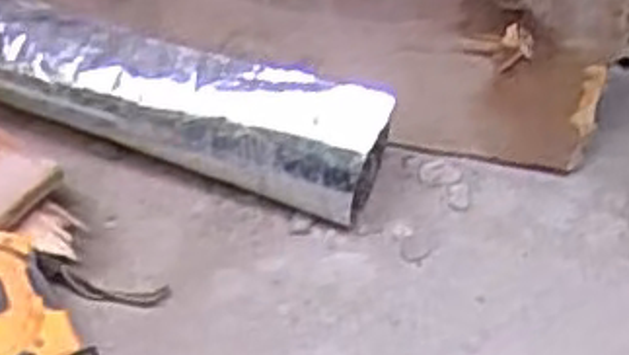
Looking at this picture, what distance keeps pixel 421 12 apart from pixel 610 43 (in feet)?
0.350

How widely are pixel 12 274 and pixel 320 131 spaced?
17.9 cm

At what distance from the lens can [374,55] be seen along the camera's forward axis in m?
0.671

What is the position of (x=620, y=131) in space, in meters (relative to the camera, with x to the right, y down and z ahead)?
(0.185, -0.028, 0.699)

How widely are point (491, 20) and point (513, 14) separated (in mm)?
12

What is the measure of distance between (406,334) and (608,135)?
0.644 ft

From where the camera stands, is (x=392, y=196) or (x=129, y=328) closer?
(x=129, y=328)

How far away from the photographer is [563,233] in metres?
0.642

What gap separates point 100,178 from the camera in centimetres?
67.8

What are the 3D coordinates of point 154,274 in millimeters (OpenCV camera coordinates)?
(-88, 53, 627)

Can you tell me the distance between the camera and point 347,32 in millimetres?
674

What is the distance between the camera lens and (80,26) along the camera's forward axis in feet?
2.188

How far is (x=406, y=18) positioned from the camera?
0.666m

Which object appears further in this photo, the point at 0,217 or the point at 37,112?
the point at 37,112

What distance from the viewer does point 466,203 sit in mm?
661

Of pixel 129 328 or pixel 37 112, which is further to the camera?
pixel 37 112

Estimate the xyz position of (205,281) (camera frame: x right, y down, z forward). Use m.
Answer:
(-0.059, 0.057, 0.625)

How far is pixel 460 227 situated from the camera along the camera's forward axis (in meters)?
0.649

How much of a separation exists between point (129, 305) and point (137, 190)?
0.284 feet

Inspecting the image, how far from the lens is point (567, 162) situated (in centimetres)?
66.1

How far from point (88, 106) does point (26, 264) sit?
0.380 ft
